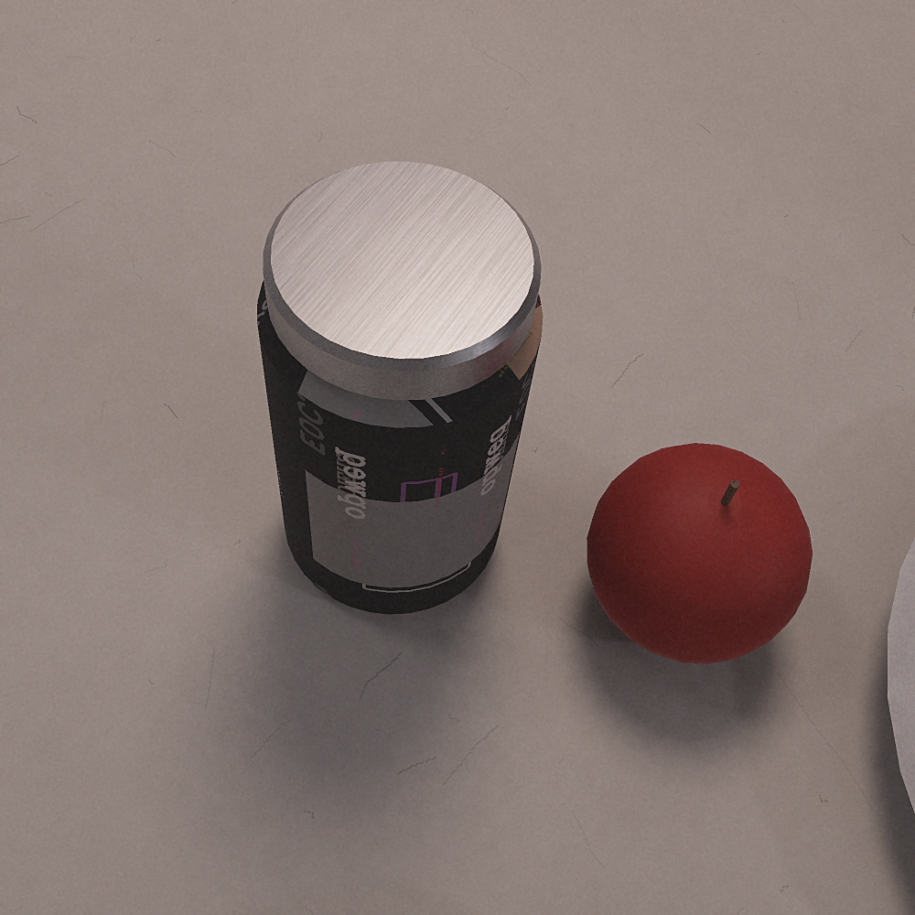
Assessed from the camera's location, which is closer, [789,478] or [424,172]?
[424,172]

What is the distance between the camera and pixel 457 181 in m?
0.269

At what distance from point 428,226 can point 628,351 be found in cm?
16.8

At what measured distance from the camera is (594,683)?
1.119ft

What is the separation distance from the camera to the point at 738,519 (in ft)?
1.001

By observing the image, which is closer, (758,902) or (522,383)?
(522,383)

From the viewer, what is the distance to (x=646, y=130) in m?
0.479

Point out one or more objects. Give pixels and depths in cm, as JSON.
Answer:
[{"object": "jar", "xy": [397, 377], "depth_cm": 24.1}]

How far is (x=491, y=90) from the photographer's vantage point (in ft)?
1.594

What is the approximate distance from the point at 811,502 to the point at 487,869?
0.556ft

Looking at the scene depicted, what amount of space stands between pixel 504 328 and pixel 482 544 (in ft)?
0.331

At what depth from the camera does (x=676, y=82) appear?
1.631 ft

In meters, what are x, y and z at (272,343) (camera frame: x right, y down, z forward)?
(-0.044, -0.027, 0.261)

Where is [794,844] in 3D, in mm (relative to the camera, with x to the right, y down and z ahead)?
(98, 113, 319)

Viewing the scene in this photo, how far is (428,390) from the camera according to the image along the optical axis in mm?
247

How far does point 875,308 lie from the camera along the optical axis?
1.419 feet

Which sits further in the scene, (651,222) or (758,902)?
(651,222)

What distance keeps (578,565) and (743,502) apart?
72 millimetres
